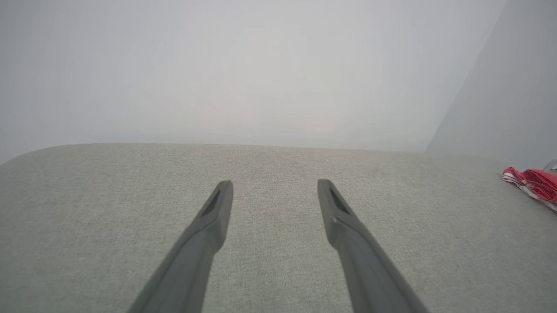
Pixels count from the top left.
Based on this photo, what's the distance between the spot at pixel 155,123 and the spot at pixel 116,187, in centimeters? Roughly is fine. Around 28 cm.
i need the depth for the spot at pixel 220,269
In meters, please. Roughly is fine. Around 0.18 m.
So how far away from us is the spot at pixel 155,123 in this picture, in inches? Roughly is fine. Estimated at 20 in.
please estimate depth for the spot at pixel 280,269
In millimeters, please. Roughly 189 mm from the viewpoint.
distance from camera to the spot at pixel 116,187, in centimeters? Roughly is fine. 25 cm or so.
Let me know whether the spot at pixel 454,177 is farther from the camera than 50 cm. no
